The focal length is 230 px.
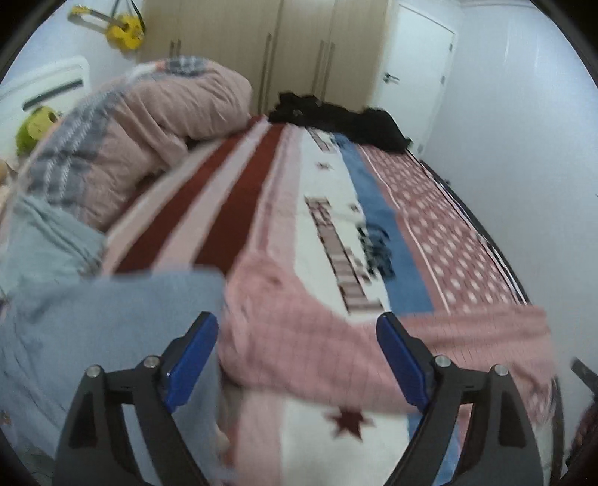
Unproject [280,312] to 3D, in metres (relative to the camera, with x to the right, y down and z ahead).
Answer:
(-0.019, 0.068, 0.250)

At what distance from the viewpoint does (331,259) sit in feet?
1.19

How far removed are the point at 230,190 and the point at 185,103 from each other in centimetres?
32.2

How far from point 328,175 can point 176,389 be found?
60.0 cm

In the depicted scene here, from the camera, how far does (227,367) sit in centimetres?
21.4

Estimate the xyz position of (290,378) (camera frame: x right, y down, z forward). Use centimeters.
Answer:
(-0.7, 13.1, 21.2)

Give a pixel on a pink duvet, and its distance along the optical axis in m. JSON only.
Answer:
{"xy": [168, 112], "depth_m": 0.437}

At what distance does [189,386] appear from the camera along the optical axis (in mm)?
70

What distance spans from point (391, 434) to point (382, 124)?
1.00 m

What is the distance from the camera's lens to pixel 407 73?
5.805 ft

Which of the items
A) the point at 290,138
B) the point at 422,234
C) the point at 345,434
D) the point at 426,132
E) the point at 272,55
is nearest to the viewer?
the point at 345,434

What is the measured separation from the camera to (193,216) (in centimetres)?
40.0

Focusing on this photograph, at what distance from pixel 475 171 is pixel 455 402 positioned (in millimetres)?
2410

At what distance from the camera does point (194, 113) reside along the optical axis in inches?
21.10

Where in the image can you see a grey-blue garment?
(112, 322)

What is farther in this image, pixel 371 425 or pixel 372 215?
pixel 372 215

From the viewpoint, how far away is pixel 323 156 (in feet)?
2.26

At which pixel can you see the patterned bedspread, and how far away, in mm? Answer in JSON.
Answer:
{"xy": [329, 209], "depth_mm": 465}

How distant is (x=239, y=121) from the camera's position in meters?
0.75

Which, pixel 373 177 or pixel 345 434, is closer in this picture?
pixel 345 434
